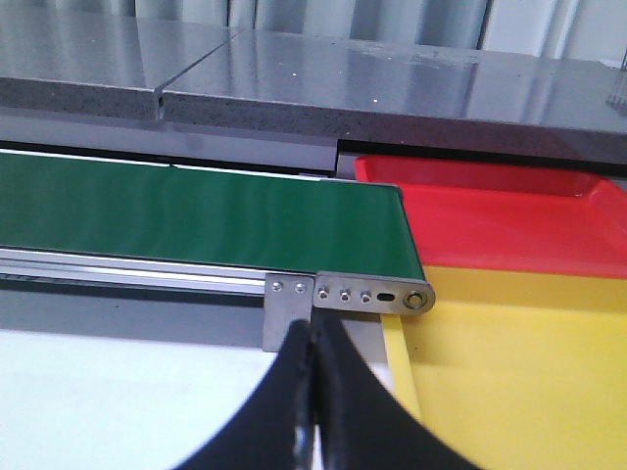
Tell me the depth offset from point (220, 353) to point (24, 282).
About 5.4 cm further away.

